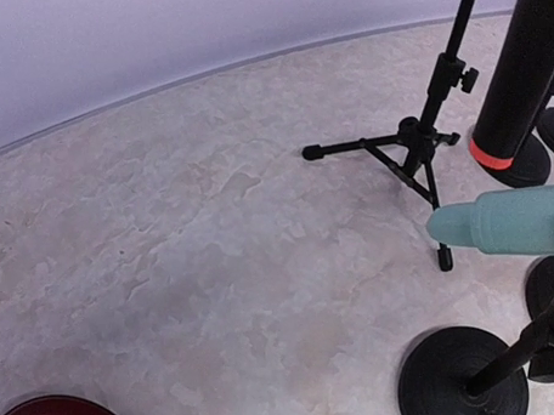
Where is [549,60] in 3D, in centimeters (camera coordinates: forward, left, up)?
(19.6, -15.0, 8.4)

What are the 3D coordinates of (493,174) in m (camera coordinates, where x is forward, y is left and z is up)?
(0.454, -0.250, 0.041)

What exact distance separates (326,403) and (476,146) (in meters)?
0.216

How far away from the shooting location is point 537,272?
0.366 meters

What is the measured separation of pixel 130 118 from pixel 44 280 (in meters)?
0.225

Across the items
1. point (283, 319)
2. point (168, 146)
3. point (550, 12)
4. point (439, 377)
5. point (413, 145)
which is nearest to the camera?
point (550, 12)

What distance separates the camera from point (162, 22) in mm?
490

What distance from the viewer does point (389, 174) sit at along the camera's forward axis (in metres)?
0.449

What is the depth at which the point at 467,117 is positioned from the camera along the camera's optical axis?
520 mm

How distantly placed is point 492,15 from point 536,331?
2.599 feet

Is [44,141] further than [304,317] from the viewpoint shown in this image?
Yes

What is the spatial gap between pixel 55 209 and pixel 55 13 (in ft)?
0.726

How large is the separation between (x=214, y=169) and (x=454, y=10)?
607 mm

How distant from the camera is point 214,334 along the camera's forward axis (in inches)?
13.20

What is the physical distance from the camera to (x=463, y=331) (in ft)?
1.076

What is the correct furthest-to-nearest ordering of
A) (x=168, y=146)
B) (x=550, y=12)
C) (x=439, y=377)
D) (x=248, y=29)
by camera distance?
1. (x=248, y=29)
2. (x=168, y=146)
3. (x=439, y=377)
4. (x=550, y=12)

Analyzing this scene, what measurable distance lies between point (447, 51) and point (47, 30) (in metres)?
0.418

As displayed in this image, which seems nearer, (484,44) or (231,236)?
(231,236)

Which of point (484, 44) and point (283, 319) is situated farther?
point (484, 44)

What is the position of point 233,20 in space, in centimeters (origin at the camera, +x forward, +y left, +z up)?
(53.9, 5.8, 25.2)

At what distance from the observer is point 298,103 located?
516mm

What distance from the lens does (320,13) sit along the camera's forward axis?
598 millimetres

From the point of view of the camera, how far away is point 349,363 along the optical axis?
323mm
